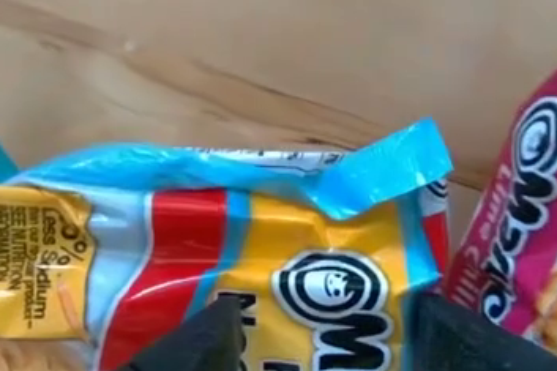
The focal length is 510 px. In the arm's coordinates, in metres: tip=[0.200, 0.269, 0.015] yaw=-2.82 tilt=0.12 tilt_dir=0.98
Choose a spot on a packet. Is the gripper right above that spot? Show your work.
Packet: pixel (73, 251)
Spot straight below the gripper: (328, 314)
Error right in the image ~ -0.054 m
Error up in the image ~ 0.013 m
Image right, in the arm's axes = (cos(yaw), sin(yaw)) = (cos(-2.82), sin(-2.82)) = (-0.949, -0.316)
Image up, in the arm's axes = (-sin(yaw), cos(yaw)) = (0.316, -0.949)
Move = error right * image right + error up * image up = -0.054 * (-0.949, -0.316) + 0.013 * (0.316, -0.949) = (0.055, 0.005) m
Goal = tip + move = (0.200, 0.269) + (0.055, 0.005) = (0.255, 0.274) m
Length of the move = sqrt(0.055**2 + 0.005**2) = 0.055 m
Lined up (within 0.02 m)? 0.055 >= 0.02, so no
